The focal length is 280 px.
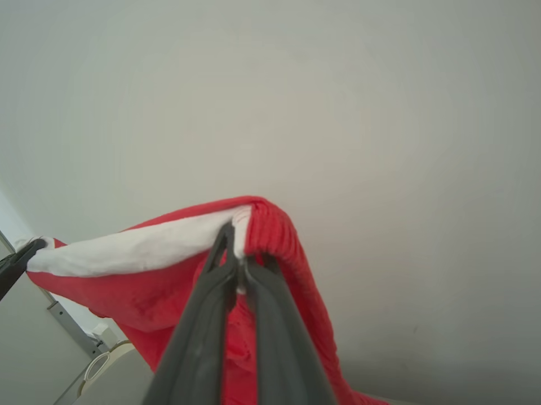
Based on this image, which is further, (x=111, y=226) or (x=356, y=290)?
(x=111, y=226)

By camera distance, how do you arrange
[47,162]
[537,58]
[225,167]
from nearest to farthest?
[537,58] < [225,167] < [47,162]

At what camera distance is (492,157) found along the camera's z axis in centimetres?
25.6

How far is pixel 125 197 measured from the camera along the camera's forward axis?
410mm

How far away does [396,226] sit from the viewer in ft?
1.021

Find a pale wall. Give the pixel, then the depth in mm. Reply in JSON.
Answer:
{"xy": [341, 113], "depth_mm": 275}

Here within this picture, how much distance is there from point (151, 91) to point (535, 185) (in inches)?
15.88

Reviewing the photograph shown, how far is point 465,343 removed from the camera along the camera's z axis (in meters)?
0.354

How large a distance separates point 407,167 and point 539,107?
10.8cm

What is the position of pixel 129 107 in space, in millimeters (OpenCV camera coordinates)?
(-181, -122, 338)

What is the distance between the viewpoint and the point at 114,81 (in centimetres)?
32.8

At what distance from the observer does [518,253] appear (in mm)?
287

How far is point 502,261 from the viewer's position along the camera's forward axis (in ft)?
0.970

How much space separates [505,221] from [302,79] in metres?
0.241

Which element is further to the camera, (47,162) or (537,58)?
(47,162)

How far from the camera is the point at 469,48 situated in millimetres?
239

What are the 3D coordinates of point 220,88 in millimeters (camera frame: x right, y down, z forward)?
(-56, -125, 297)

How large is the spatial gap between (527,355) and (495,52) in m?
0.345
